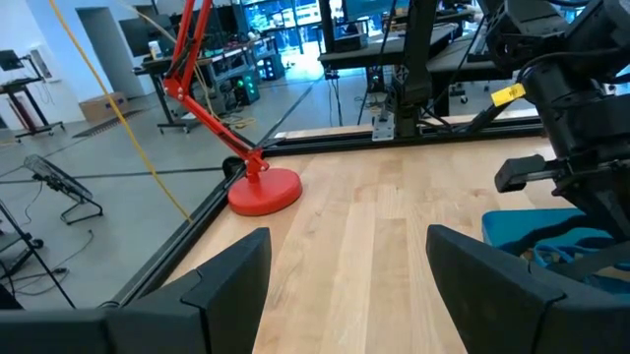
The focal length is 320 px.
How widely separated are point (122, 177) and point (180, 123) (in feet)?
4.739

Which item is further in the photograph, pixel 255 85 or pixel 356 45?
pixel 255 85

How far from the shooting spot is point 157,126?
4.639 metres

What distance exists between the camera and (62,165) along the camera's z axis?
372.4cm

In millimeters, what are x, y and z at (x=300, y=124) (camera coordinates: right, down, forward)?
(-192, -635, 3618)

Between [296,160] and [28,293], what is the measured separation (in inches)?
76.28

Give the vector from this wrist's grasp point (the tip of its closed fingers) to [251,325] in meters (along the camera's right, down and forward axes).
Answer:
(-0.028, 0.019, -0.026)

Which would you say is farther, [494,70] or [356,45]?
[356,45]

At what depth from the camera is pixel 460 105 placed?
2.965 m

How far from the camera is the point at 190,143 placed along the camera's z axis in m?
3.718

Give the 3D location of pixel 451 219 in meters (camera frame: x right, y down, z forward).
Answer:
(0.200, 0.059, 0.477)

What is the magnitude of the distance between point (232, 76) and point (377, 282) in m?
4.911

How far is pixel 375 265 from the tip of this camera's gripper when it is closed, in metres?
0.333

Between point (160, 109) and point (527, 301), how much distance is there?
19.804 feet

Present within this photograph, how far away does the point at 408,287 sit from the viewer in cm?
38.0

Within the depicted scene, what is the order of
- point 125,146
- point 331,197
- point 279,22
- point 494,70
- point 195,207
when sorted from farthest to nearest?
point 279,22
point 125,146
point 195,207
point 494,70
point 331,197

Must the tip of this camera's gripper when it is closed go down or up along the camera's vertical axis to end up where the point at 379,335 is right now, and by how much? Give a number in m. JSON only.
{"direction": "down", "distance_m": 0.143}

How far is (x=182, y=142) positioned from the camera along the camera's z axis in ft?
12.473

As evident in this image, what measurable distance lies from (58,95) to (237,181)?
19.845 ft

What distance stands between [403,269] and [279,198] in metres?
0.262

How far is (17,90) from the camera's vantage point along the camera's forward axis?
4.707 metres

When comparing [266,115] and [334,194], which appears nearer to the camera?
[334,194]

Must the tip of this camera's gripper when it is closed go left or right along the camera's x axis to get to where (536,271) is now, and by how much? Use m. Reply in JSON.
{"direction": "right", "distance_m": 0.038}

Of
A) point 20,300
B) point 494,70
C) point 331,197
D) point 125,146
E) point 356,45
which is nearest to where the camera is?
point 331,197

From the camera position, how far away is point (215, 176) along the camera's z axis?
2832 millimetres

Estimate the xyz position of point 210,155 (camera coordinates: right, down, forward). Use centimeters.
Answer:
(-110.0, -25.2, 326.0)

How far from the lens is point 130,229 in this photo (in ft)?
7.179
